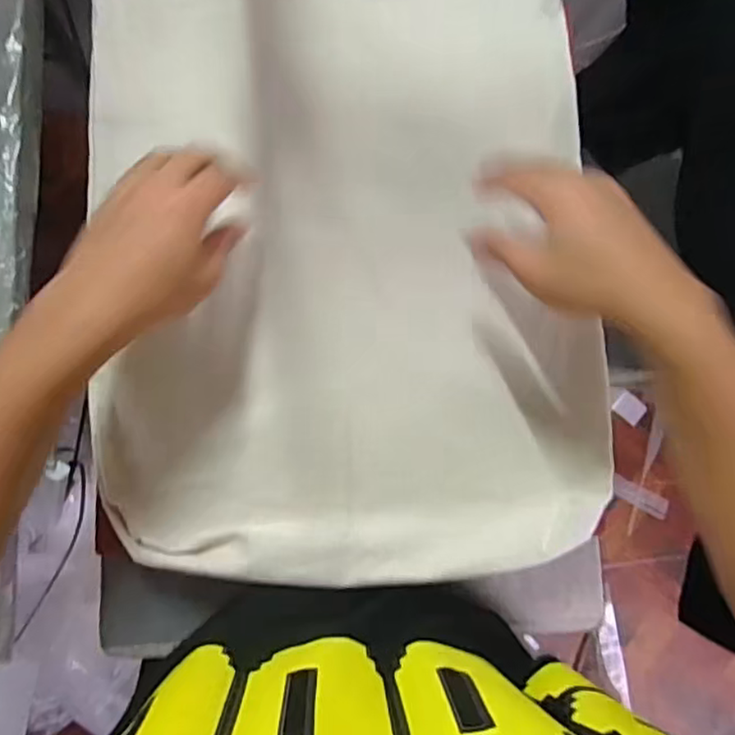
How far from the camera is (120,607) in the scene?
0.466 metres

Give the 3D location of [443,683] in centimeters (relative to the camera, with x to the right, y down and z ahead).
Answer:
(3.6, 15.2, 31.1)

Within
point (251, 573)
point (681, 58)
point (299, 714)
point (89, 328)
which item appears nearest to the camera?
point (299, 714)

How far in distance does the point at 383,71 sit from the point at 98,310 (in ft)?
1.017

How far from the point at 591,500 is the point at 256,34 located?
0.453 meters

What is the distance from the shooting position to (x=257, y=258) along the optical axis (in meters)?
0.468

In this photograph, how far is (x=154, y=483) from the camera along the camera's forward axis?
45.1 centimetres

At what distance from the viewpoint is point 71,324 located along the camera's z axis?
313mm

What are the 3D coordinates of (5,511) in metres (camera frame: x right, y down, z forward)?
(-0.189, 0.073, 0.310)

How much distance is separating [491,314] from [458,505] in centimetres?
15.2

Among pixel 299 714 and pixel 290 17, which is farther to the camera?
pixel 290 17

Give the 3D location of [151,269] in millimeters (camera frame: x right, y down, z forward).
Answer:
(-126, -58, 339)

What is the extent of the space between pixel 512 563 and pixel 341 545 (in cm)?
12.0

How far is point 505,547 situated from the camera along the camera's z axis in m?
0.447

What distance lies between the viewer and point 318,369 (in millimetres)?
478

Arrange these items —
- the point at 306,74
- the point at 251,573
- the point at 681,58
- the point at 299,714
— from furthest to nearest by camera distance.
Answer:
1. the point at 681,58
2. the point at 306,74
3. the point at 251,573
4. the point at 299,714

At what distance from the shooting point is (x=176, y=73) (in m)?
0.459

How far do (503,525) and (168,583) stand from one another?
25.5 cm

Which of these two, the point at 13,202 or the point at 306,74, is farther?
the point at 13,202

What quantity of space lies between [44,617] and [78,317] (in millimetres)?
740

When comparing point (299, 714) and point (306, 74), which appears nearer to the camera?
point (299, 714)

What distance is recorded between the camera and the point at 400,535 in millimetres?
458

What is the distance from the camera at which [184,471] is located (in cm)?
45.8
